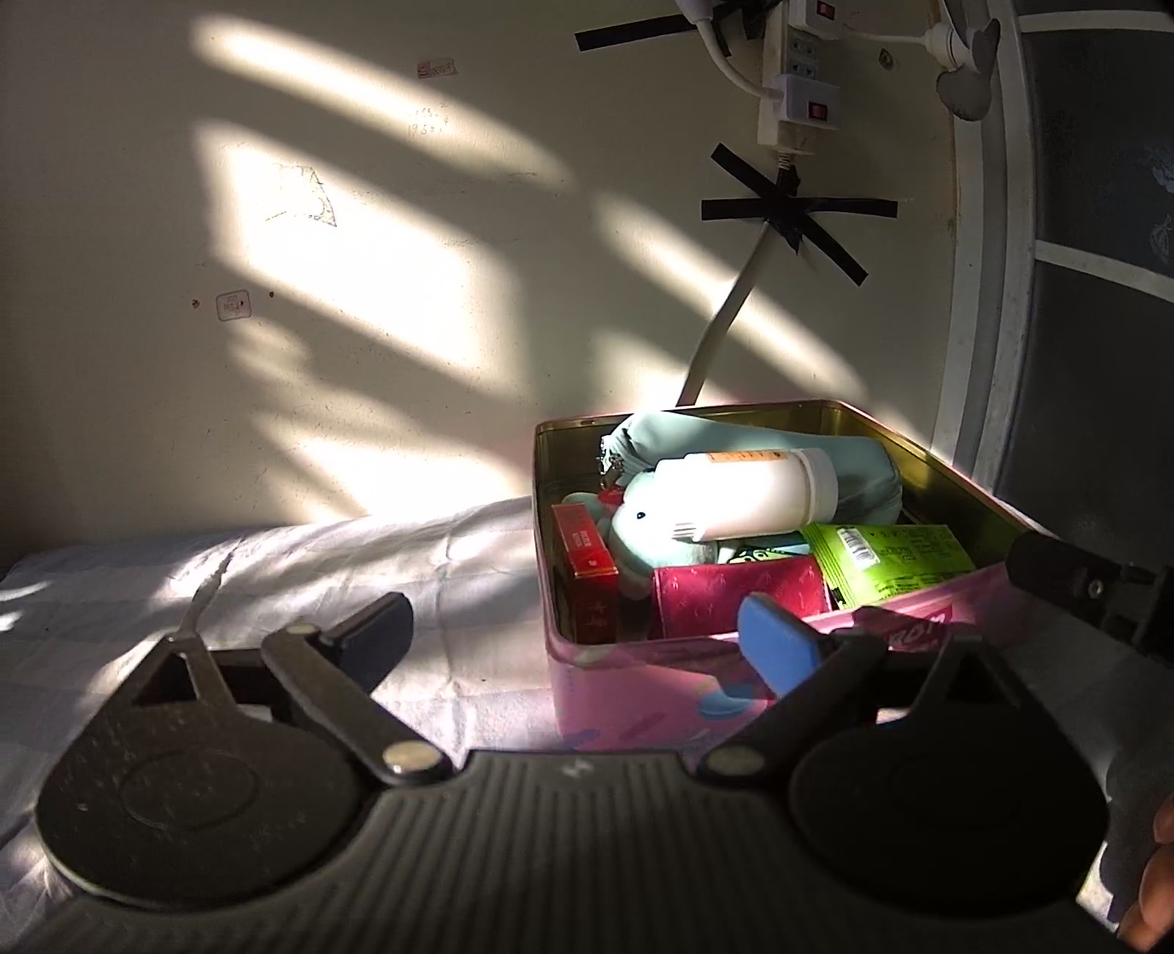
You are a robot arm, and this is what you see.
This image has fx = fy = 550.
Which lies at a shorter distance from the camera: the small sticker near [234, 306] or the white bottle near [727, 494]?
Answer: the white bottle
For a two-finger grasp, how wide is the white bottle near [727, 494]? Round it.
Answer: 0.05 metres
